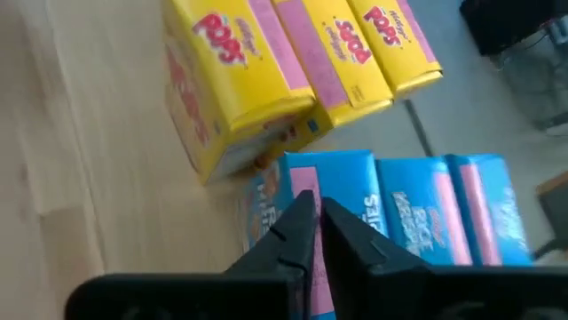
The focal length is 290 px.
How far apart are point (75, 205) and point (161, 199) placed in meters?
0.173

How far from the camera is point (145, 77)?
0.222 m

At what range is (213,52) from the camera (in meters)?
0.111

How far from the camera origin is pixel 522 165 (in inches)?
80.70

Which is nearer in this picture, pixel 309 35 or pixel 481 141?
pixel 309 35

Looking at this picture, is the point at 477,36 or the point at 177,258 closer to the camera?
the point at 177,258

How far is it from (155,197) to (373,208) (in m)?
0.153

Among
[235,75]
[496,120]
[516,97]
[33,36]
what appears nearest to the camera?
[235,75]

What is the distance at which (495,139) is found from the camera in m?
2.009

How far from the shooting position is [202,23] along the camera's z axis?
0.371 ft

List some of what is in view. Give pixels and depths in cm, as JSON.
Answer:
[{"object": "blue cereal boxes", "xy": [409, 213], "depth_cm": 12.9}]

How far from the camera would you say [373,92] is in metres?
0.136

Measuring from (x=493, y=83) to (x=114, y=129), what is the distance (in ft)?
8.723

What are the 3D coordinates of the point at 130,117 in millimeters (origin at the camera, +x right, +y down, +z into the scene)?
(-116, -32, 210)

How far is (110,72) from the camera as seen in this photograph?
0.698 feet

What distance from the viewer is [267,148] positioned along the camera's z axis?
0.180m

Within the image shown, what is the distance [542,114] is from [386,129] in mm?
1669

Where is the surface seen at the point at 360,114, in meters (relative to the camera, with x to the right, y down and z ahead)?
(0.033, -0.021, 0.133)
